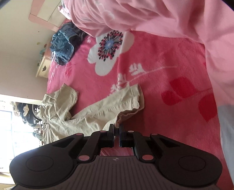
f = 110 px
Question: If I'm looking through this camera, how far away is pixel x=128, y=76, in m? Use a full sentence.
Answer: The distance between the lens and pixel x=128, y=76 is 0.266 m.

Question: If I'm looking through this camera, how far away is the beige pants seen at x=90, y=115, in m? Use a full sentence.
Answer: The distance between the lens and the beige pants seen at x=90, y=115 is 0.338 m.

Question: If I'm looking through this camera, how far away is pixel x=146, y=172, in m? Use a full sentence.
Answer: The distance between the lens and pixel x=146, y=172 is 0.044 m.

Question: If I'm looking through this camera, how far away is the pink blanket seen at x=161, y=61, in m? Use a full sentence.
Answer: The distance between the lens and the pink blanket seen at x=161, y=61 is 0.213 m.

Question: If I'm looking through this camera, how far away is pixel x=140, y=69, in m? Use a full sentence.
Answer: The distance between the lens and pixel x=140, y=69 is 0.246 m.

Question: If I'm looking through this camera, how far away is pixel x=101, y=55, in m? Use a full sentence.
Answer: The distance between the lens and pixel x=101, y=55 is 0.362 m.

